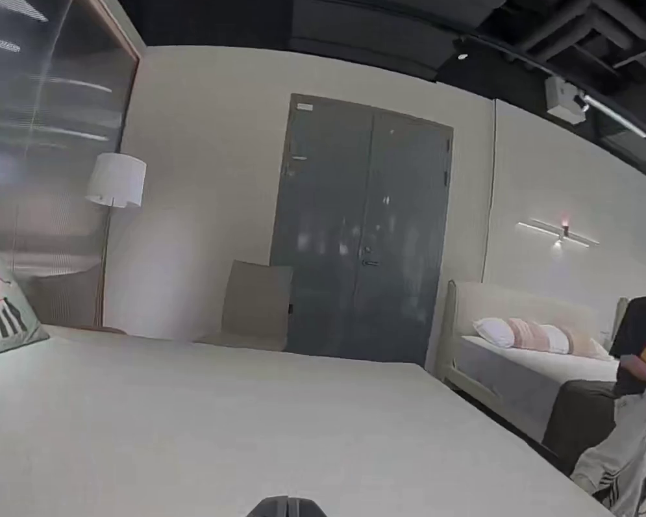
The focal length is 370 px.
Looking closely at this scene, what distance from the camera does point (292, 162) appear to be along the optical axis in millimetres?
2969

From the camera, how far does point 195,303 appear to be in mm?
2804

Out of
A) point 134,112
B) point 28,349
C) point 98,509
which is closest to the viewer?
point 98,509

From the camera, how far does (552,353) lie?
2521mm

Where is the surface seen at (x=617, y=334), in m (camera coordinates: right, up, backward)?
(1.393, -0.268, -1.361)

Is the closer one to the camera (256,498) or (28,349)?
(256,498)

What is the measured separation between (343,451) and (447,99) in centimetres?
336.9

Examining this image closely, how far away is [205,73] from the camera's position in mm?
2902

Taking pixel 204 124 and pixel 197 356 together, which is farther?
pixel 204 124

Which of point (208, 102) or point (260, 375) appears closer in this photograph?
point (260, 375)

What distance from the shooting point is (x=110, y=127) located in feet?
8.373

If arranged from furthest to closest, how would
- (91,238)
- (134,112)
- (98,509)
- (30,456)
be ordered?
(134,112) > (91,238) > (30,456) > (98,509)

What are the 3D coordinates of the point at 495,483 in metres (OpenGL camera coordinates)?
(0.321, -0.382, -0.528)

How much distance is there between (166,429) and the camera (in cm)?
58.6

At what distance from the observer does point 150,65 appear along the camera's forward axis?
9.324 feet

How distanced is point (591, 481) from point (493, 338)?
1.717 metres

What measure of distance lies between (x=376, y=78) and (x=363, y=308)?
2.037 meters

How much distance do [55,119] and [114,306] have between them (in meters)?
1.569

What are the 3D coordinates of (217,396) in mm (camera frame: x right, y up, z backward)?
(-250, -318, -796)

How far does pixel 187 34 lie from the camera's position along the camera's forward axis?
289.8cm

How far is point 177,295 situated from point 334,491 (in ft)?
8.529

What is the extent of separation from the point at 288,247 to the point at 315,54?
5.749ft

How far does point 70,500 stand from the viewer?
1.055 ft
